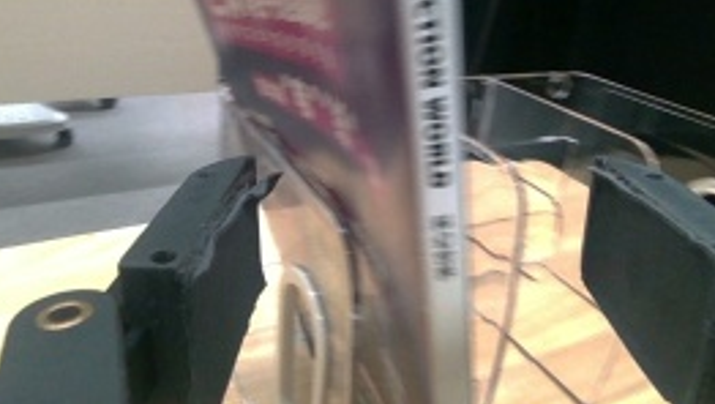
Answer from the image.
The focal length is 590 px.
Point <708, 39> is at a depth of 109.0 cm.
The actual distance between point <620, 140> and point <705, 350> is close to 28.2 cm.
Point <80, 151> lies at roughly 181.7 cm from the camera.
